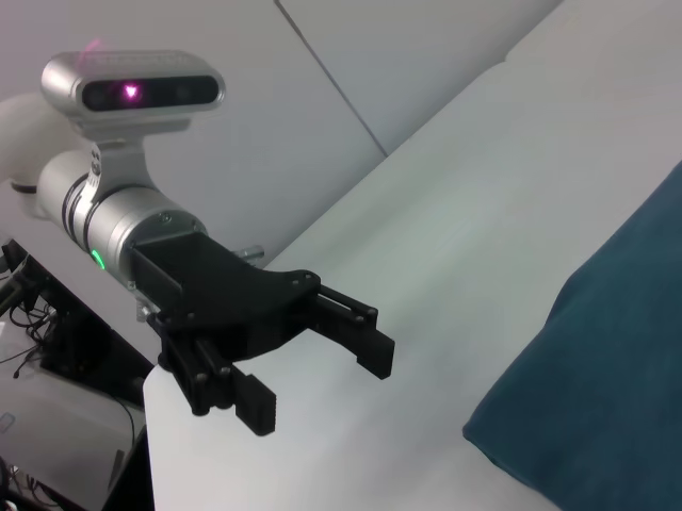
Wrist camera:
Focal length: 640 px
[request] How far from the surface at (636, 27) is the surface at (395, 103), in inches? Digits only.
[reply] 11.7
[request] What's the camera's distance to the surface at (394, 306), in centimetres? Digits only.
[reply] 54.2
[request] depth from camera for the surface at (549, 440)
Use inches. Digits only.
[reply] 13.0
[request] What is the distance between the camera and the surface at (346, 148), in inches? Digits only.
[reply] 33.1
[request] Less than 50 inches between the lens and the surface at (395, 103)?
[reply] yep
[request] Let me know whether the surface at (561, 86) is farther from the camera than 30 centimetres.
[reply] yep
